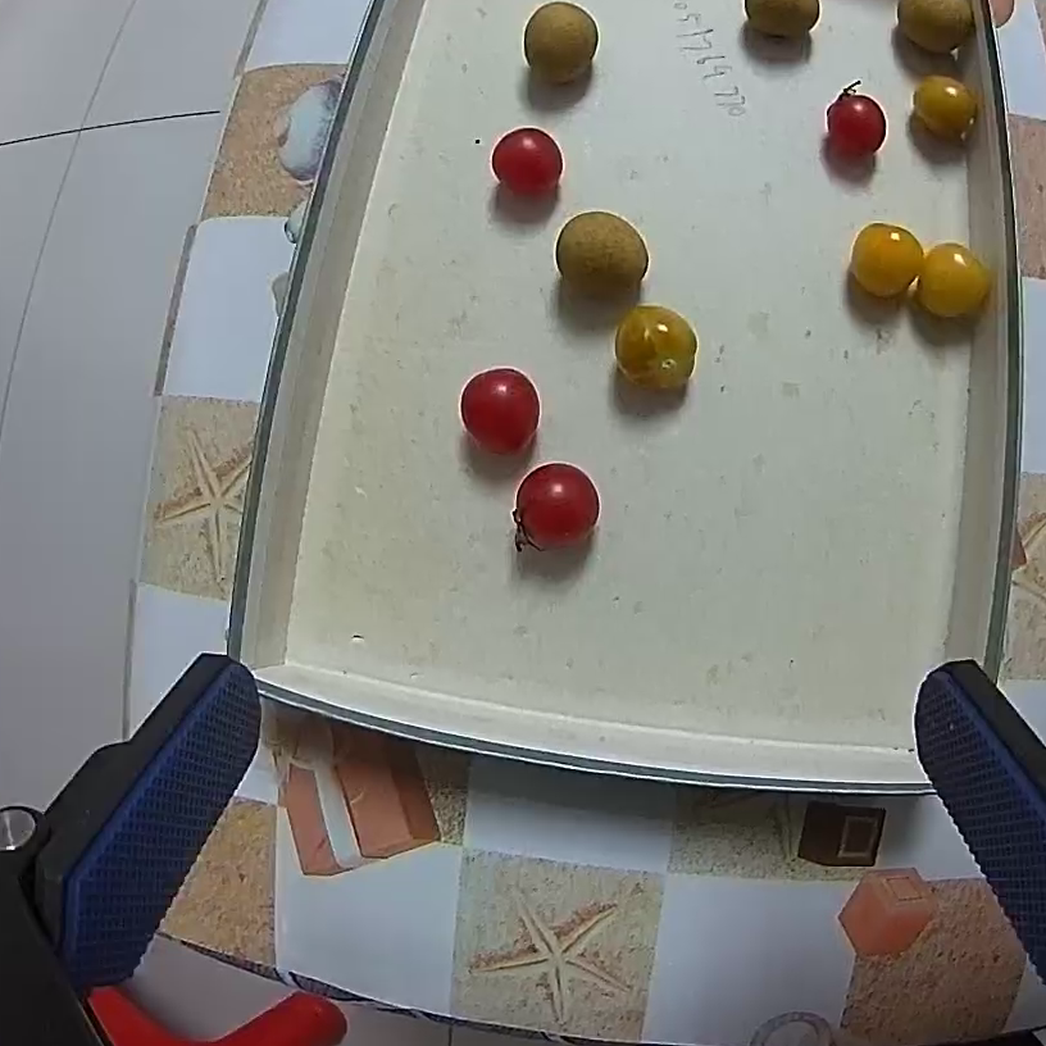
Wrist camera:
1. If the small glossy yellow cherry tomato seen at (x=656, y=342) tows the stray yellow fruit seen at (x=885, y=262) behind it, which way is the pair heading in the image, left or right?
left
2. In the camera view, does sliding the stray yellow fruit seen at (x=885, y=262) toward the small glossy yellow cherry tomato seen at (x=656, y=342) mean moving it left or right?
left
